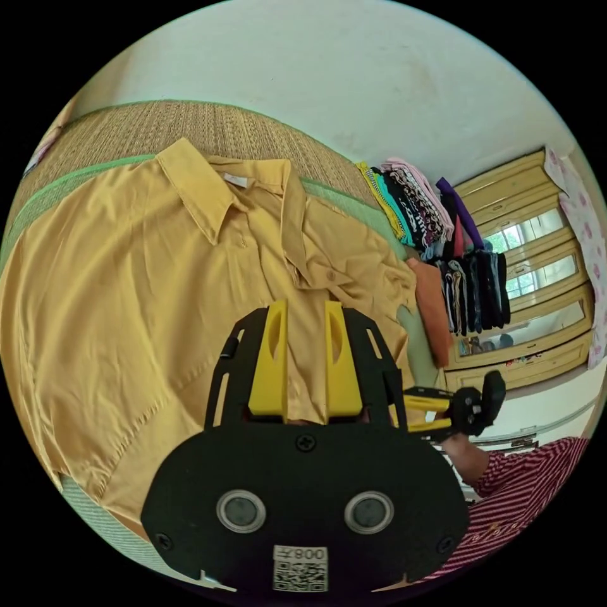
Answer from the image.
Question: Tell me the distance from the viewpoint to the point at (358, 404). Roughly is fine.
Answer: Roughly 6 centimetres.

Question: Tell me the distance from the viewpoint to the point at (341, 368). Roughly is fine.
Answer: Roughly 8 centimetres.

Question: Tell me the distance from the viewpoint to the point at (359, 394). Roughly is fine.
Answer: Roughly 7 centimetres.

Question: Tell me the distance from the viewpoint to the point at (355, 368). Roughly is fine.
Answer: Roughly 8 centimetres.

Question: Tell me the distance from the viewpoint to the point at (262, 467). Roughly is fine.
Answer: Roughly 4 centimetres.

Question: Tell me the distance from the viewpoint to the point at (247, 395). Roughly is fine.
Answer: Roughly 7 centimetres.

